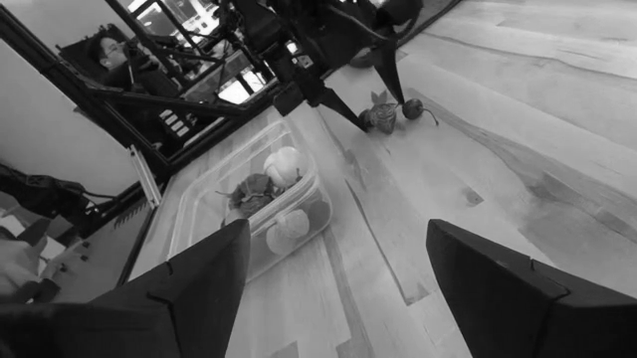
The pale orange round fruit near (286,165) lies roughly 267 millimeters from the fingertips.
